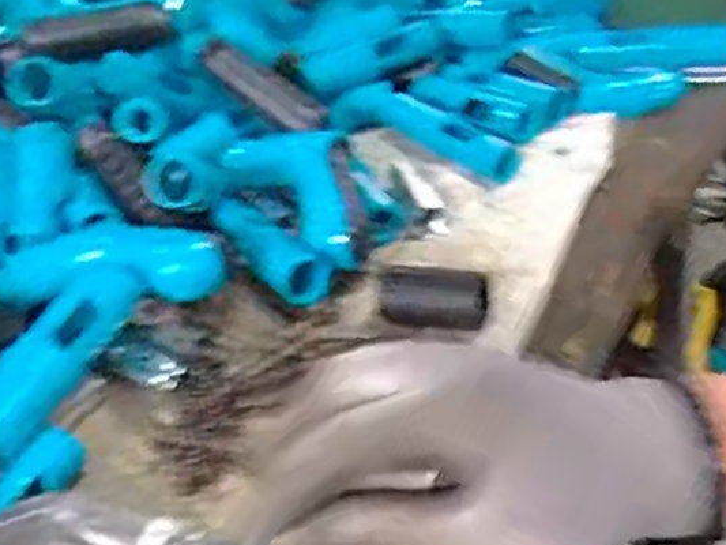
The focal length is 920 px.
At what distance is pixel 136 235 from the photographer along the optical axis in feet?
1.81

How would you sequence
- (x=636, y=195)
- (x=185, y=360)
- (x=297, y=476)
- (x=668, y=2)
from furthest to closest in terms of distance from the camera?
(x=668, y=2) → (x=636, y=195) → (x=185, y=360) → (x=297, y=476)

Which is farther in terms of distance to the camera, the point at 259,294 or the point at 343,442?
the point at 259,294

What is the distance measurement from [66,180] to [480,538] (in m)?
0.42

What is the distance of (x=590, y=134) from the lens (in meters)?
0.66

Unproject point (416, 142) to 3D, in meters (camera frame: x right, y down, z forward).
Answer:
(0.040, -0.096, 0.681)

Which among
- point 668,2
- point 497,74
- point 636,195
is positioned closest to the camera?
point 636,195

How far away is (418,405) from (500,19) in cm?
53.2

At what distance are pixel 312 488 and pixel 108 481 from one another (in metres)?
0.23

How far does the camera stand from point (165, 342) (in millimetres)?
521

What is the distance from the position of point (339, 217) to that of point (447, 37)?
0.811ft

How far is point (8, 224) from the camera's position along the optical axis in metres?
0.60

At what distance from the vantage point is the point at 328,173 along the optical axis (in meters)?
0.59

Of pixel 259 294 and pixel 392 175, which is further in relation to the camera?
pixel 392 175

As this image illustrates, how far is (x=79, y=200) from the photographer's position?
24.22 inches

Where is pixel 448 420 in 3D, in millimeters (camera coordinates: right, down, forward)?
(29, 49, 300)

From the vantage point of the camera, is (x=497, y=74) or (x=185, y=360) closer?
(x=185, y=360)

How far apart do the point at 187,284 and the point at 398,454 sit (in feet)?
0.85

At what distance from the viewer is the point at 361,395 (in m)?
0.30

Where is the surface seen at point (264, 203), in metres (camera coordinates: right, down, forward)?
(-0.065, -0.046, 0.628)

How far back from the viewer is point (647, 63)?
0.72 m

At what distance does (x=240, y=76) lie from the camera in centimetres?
65.1

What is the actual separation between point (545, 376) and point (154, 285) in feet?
0.87
